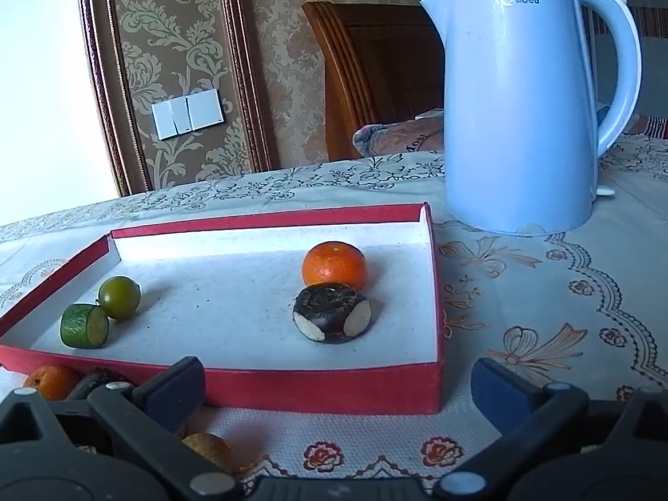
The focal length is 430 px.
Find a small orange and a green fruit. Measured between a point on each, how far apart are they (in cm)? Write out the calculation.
Small orange: at (329, 260), depth ≈ 27.4 cm
Green fruit: at (120, 294), depth ≈ 29.3 cm
Difference across the image ≈ 16.1 cm
Depth difference = 29.3 − 27.4 = 1.9 cm
Distance = √(difference across the image² + depth difference²) = √(16.1² + 1.9²) = 16.2 cm
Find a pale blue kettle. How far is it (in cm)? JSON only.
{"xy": [523, 136], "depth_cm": 31.6}
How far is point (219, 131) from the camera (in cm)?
103.0
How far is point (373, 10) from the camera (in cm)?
123.6
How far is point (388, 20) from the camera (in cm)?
125.9
